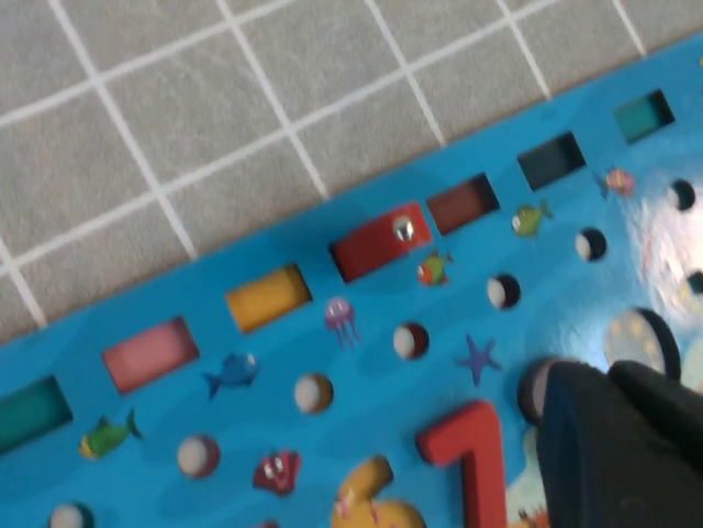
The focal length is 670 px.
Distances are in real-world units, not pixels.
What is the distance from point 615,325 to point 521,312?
0.04 metres

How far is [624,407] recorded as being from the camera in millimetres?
94

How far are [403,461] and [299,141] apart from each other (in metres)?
0.11

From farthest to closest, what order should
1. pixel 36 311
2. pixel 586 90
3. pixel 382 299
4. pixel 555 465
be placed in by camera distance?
pixel 586 90 > pixel 382 299 > pixel 36 311 > pixel 555 465

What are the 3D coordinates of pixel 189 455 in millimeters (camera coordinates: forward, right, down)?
(204, -50, 56)

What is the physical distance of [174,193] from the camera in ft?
0.70

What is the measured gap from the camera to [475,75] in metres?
0.25

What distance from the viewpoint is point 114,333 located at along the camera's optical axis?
0.656 feet

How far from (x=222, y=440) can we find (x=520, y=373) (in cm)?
10.4

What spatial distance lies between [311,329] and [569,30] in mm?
154

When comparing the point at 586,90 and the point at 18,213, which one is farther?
the point at 586,90

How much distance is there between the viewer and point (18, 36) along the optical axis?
0.682 ft

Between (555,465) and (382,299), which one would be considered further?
(382,299)

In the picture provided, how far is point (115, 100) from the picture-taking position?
0.21 meters

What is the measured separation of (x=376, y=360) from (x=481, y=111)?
3.92 inches

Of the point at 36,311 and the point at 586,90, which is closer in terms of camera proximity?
the point at 36,311

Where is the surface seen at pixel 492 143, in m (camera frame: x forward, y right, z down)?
(0.239, 0.050, -0.045)

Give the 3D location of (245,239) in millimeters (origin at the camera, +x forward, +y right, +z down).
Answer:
(212, -34, -10)

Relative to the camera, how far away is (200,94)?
22.0 centimetres

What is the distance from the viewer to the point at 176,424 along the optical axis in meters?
0.20

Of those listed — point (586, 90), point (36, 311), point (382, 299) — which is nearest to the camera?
point (36, 311)

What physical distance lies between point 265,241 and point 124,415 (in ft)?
0.22

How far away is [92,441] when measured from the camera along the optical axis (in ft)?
0.65
